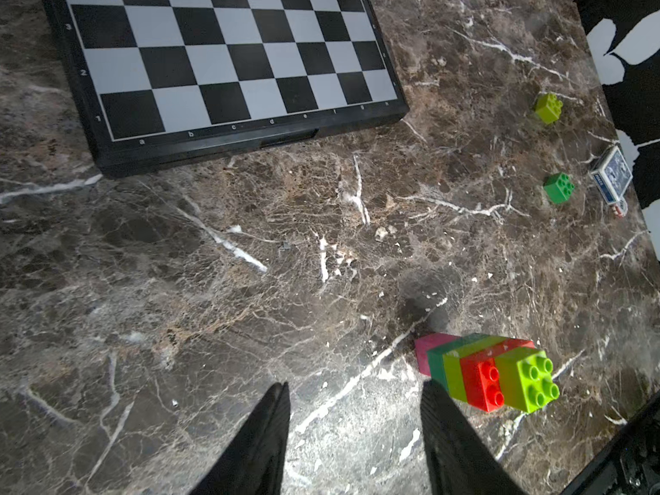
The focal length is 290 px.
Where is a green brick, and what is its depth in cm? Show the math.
Position in the image: (530, 390)
Edge pixels: (500, 386), (551, 372)
Size in the image = √((551 − 500)² + (386 − 372)²) = 53 px
Physical size ≈ 3.7 cm
Distance from the camera = focal length × physical size / size in the image = 290 × 3.7 / 53 = 20.2 cm
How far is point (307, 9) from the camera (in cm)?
28.2
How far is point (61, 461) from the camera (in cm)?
17.8
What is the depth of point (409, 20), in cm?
38.6
